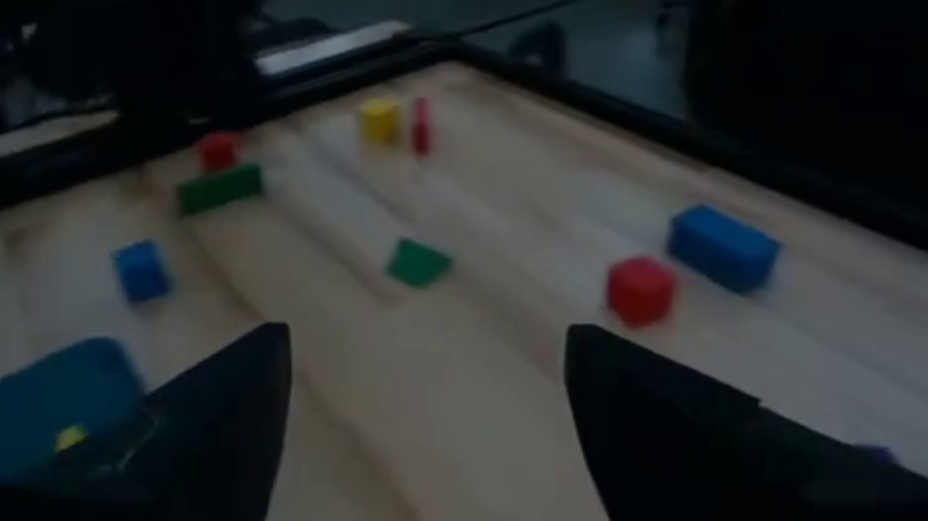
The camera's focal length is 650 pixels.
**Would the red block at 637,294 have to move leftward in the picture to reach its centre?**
yes

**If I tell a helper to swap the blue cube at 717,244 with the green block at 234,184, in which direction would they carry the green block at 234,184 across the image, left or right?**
right

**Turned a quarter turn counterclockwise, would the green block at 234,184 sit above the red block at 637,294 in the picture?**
no

